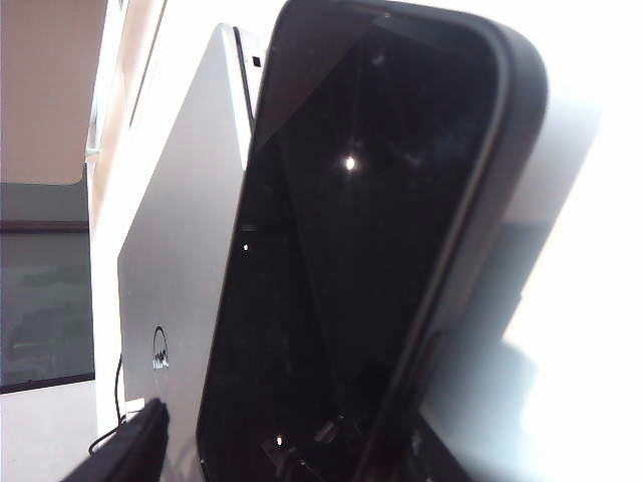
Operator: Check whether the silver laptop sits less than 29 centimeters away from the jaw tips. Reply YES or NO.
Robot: YES.
